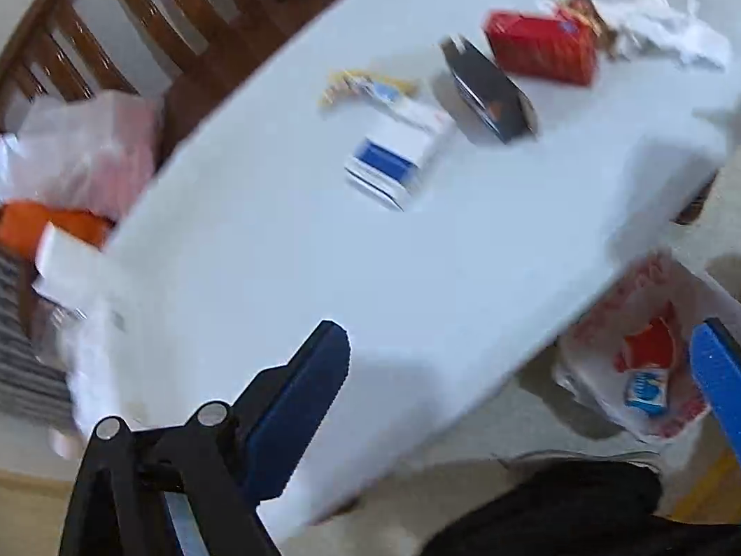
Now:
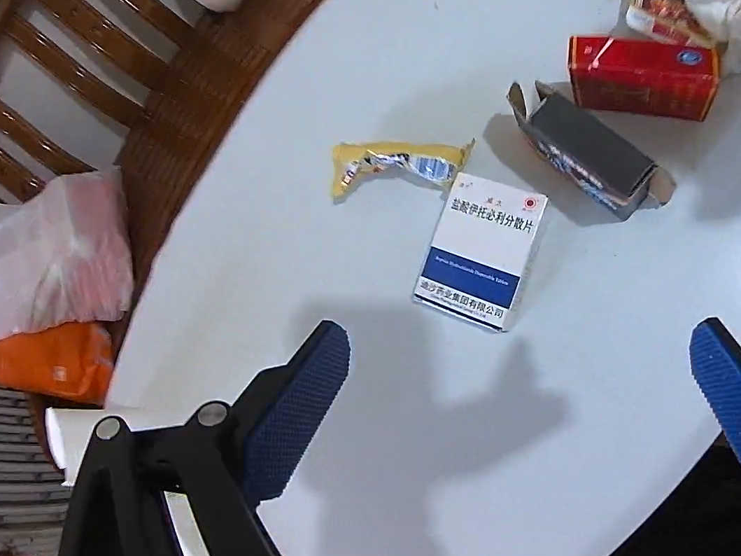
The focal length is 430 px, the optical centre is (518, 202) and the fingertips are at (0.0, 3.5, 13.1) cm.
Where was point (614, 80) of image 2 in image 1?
[515, 44]
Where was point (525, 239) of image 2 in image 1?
[425, 139]
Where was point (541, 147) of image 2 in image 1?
[457, 84]
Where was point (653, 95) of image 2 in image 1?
[544, 58]
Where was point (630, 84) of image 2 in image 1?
[527, 48]
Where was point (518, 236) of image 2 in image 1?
[422, 137]
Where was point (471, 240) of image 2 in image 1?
[392, 138]
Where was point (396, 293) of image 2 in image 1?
[336, 173]
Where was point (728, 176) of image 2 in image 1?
[597, 126]
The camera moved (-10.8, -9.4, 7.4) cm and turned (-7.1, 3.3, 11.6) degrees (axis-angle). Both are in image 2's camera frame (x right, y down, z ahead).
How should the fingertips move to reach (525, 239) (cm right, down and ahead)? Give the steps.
Match in image 1: (425, 139)
Lens distortion: small
Corrected for the turn = (425, 139) rotated by (7.1, -3.3, -11.6) degrees = (380, 106)
Shift in x = 380 − 525 = -145 px
Pixels from centre = 380 − 518 = -138 px
Depth = (focal length × move right − pixels from centre × move ahead) / shift = (430 × (-10.8) − (-138) × 7.4) / (-145) = (-4644 − (-1021.2)) / (-145) = -3622.8 / (-145) = 25.0 cm
Right of the camera = (x − centre x) × depth / focal length = (525 − 518) × 25.0 / 430 = 0.4 cm
Down from the camera = (y − centre y) × depth / focal length = (239 − 202) × 25.0 / 430 = 2.2 cm
Offset = (right, down, depth) − fingertips = (0.4, 2.2, 25.0) − (0.0, 3.5, 13.1) = (0.4, -1.3, 11.9) cm
Between the fingers? no
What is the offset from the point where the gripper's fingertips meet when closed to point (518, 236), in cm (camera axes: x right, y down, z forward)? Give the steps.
Match in image 1: (422, 137)
Lens distortion: small
Corrected for the turn = (422, 137) rotated by (7.1, -3.3, -11.6) degrees = (376, 104)
Shift in x = 376 − 518 = -142 px
Pixels from centre = 376 − 518 = -142 px
Depth = (focal length × move right − pixels from centre × move ahead) / shift = (430 × (-10.8) − (-142) × 7.4) / (-142) = (-4644 − (-1050.8)) / (-142) = -3593.2 / (-142) = 25.3 cm
Right of the camera = (x − centre x) × depth / focal length = (518 − 518) × 25.3 / 430 = 0.0 cm
Down from the camera = (y − centre y) × depth / focal length = (236 − 202) × 25.3 / 430 = 2.0 cm
Offset = (right, down, depth) − fingertips = (0.0, 2.0, 25.3) − (0.0, 3.5, 13.1) = (0.0, -1.5, 12.2) cm
Between the fingers? no
